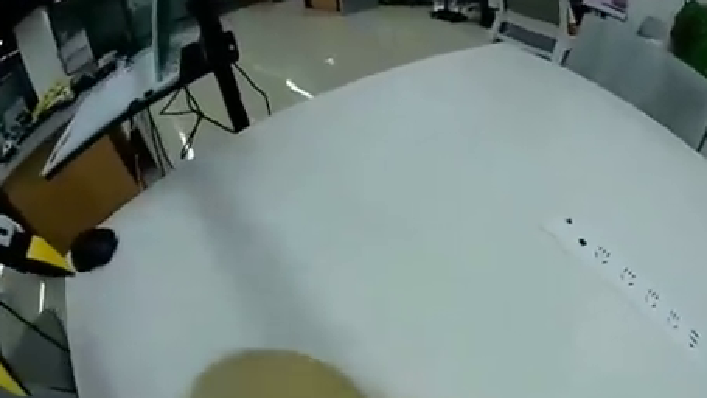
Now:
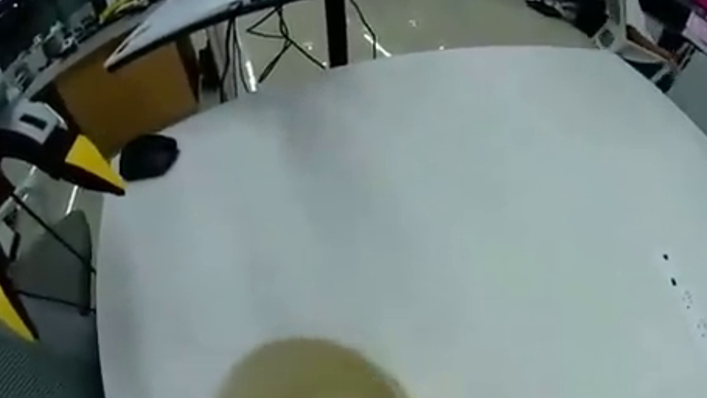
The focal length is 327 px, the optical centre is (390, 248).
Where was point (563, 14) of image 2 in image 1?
[469, 16]
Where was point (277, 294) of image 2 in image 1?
[208, 339]
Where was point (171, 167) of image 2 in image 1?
[114, 253]
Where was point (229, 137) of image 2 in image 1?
[155, 217]
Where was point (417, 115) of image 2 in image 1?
[305, 160]
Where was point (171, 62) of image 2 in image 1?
[105, 152]
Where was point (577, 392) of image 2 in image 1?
[486, 370]
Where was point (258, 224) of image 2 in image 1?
[187, 286]
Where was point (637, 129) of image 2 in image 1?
[529, 110]
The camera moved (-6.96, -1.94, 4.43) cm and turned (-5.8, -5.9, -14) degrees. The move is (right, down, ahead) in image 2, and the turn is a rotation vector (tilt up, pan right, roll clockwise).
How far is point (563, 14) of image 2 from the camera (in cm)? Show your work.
In image 1: (469, 16)
Lens distortion: too large to triangulate
Depth ≈ 277.1 cm
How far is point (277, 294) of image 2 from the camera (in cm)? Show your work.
In image 1: (208, 339)
Lens distortion: too large to triangulate
Depth ≈ 25.7 cm
